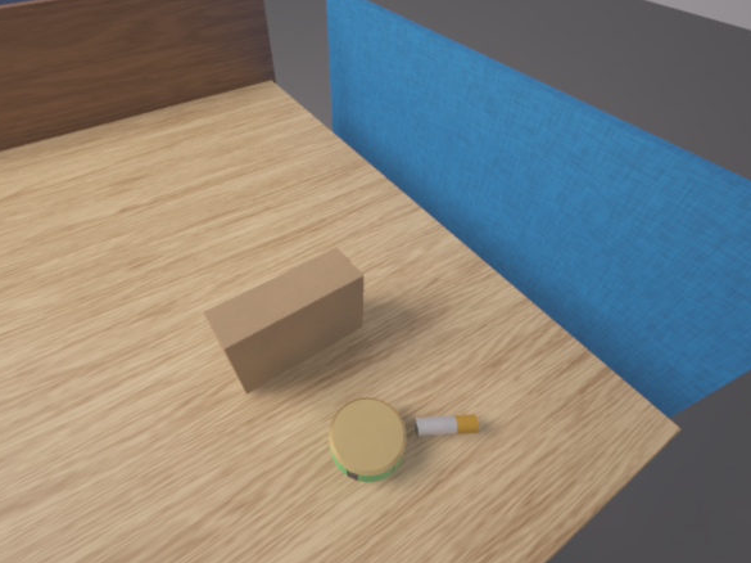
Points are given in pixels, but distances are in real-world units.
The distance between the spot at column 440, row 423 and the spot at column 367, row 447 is 0.09 m.
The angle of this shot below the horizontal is 49 deg.
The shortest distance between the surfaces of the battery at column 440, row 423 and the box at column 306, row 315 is 0.15 m.
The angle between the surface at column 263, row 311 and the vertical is 90 deg.
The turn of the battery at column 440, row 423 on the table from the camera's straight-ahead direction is 81 deg.
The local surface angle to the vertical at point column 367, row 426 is 90 deg.
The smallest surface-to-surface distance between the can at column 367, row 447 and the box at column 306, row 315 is 0.09 m.
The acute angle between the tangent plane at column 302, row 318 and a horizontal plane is 90 deg.
